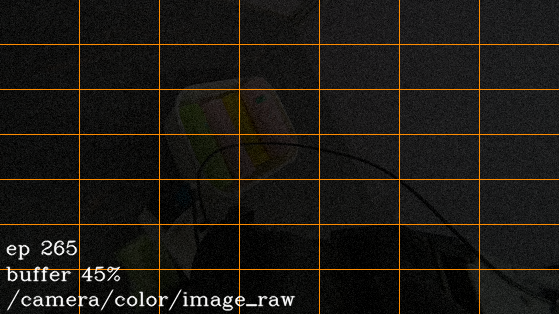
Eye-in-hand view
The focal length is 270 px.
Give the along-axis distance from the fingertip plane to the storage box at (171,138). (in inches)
10.9 inches
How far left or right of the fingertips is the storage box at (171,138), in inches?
4.3 inches to the left
